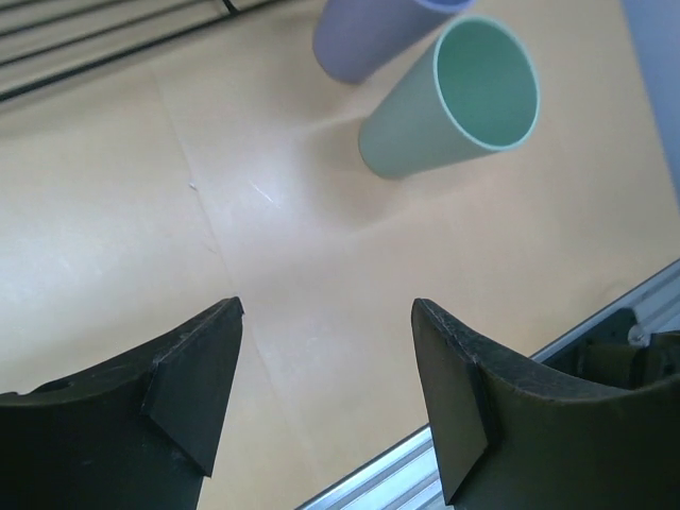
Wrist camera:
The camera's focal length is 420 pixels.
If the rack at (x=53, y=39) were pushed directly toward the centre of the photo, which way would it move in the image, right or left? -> right
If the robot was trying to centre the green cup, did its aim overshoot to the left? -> yes
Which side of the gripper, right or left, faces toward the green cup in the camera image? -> right
